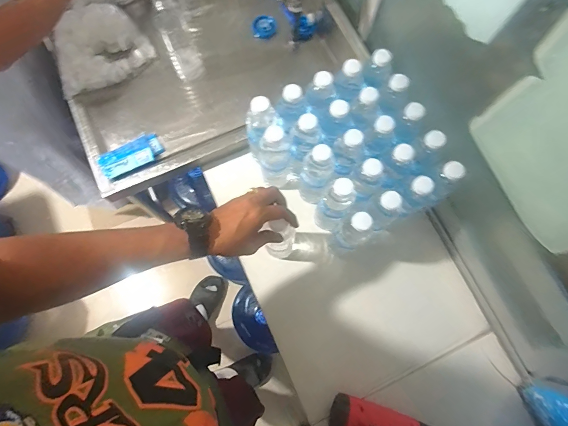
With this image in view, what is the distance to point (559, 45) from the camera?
39.2 cm

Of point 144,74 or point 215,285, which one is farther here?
point 215,285

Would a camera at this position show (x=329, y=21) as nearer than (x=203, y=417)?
No

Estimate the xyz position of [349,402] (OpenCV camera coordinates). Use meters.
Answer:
(0.119, 0.345, 0.623)

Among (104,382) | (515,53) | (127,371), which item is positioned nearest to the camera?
(104,382)

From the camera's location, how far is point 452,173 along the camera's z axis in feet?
0.953

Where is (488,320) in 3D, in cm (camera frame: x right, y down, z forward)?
(43.3, 22.8, 72.2)

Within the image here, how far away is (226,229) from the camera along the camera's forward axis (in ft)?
1.602

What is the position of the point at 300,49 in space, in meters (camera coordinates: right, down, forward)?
(0.041, -0.401, 0.839)

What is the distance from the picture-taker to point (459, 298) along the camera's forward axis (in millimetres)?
735

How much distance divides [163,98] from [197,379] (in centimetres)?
62.8

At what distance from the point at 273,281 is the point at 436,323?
35.8 centimetres

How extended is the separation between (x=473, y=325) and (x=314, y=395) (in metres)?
0.368

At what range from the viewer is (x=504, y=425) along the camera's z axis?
683 mm

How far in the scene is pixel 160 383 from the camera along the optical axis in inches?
15.09

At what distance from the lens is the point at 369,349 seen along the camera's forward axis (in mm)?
705

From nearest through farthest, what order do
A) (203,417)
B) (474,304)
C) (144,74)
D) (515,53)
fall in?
(203,417) < (515,53) < (474,304) < (144,74)

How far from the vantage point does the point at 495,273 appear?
0.700m

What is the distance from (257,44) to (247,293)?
0.791m

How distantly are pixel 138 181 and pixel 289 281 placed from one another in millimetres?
395

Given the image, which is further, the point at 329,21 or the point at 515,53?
the point at 329,21

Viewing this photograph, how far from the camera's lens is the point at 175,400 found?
1.261 ft

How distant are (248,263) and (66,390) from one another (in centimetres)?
46.0
